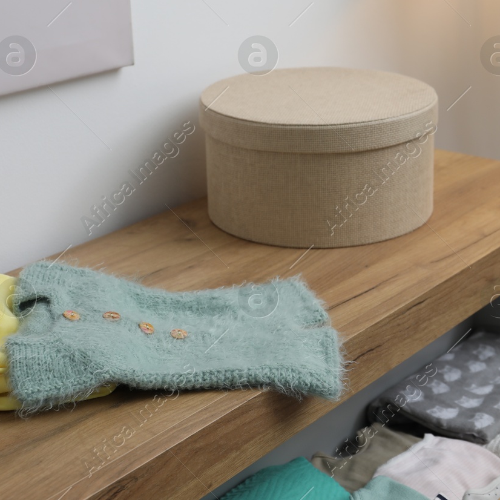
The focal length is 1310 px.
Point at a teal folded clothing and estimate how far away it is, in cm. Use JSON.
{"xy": [166, 338], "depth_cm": 123.5}
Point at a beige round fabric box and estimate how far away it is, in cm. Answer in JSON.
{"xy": [319, 156], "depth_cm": 140.8}
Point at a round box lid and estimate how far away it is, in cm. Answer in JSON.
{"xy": [319, 110], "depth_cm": 143.7}
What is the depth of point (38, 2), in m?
1.36
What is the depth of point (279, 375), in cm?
119.4
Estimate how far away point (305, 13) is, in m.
1.69
